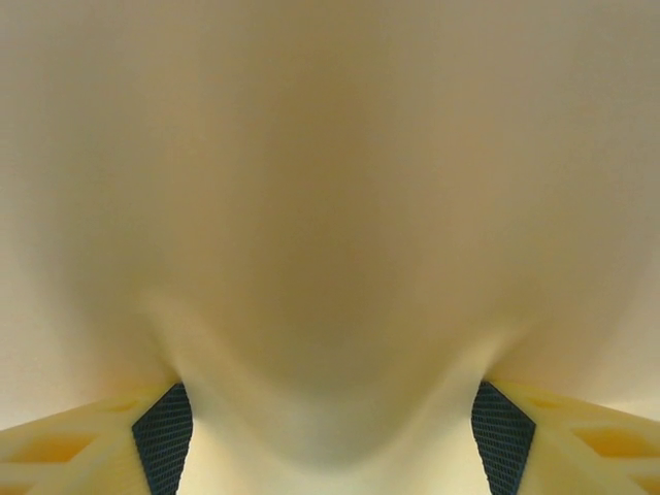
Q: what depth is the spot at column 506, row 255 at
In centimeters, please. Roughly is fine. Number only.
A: 7
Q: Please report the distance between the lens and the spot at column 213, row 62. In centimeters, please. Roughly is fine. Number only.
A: 6
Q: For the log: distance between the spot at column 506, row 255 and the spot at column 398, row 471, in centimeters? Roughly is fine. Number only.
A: 7
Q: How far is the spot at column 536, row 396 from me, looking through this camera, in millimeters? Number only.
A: 79
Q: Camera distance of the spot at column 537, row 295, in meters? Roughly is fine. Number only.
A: 0.08
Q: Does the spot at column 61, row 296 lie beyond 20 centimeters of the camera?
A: no
